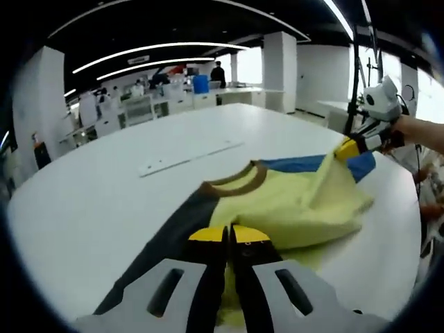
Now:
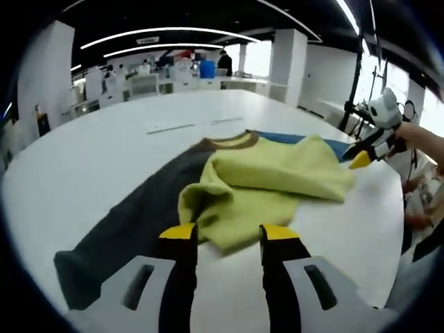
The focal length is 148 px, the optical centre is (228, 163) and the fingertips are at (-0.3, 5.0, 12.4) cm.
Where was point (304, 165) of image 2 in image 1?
[321, 201]
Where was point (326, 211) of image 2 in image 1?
[346, 249]
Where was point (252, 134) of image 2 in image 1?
[259, 166]
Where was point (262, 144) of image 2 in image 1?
[271, 180]
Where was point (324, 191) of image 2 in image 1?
[343, 229]
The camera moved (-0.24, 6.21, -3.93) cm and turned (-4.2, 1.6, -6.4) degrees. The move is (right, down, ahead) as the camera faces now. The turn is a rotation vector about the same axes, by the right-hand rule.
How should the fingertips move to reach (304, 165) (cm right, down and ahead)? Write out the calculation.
In image 1: (321, 201)
Lens distortion: too large to triangulate
Depth ≈ 26.3 cm
Right of the camera ≈ 15.1 cm
Down from the camera ≈ 0.3 cm
From the fingertips = (right, down, depth) - fingertips = (15.1, 0.3, 26.3) - (-0.3, 5.0, 12.4) = (15.4, -4.7, 13.9) cm
Is that point where the fingertips would close? no
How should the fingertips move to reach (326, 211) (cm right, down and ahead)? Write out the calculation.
In image 1: (346, 249)
Lens distortion: too large to triangulate
Depth ≈ 17.6 cm
Right of the camera ≈ 14.7 cm
Down from the camera ≈ 7.1 cm
From the fingertips = (right, down, depth) - fingertips = (14.7, 7.1, 17.6) - (-0.3, 5.0, 12.4) = (15.0, 2.1, 5.2) cm
Is that point where the fingertips would close? no
